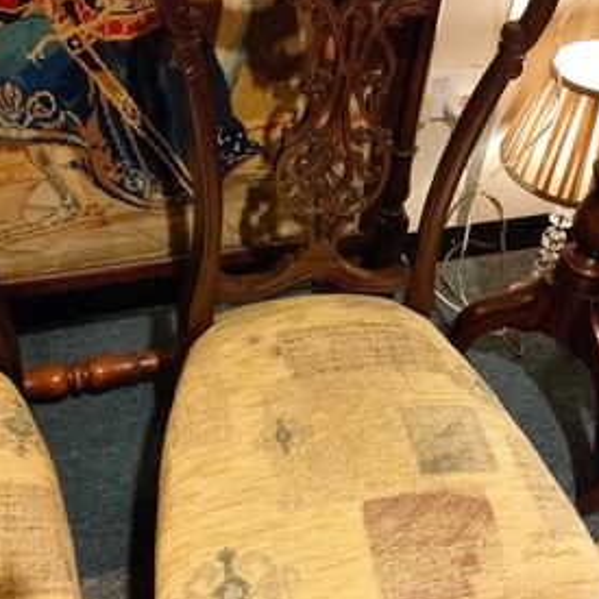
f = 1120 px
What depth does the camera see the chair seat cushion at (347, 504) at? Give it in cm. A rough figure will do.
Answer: 112 centimetres.
